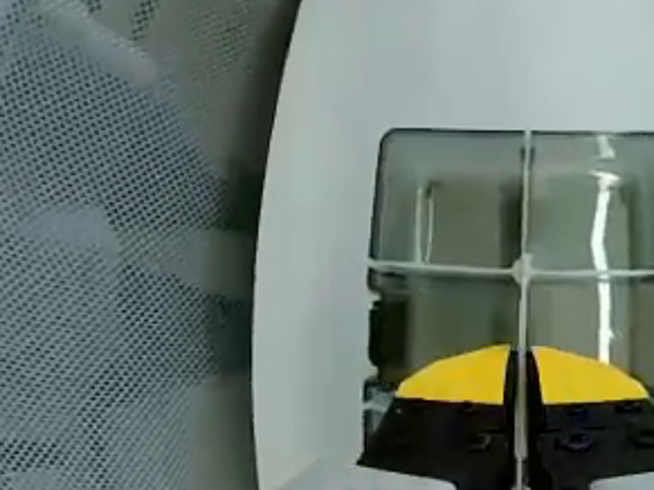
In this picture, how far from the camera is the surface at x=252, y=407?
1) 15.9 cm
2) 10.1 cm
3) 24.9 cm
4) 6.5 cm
3)
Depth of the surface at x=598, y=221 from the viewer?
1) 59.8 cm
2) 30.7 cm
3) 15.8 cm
3)
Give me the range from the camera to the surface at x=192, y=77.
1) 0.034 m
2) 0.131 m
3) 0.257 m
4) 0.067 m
3)
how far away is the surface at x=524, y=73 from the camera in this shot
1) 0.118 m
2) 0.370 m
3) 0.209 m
3)
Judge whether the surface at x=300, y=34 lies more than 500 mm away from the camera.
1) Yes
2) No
2)
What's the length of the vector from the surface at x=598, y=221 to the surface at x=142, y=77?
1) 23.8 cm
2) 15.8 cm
1)
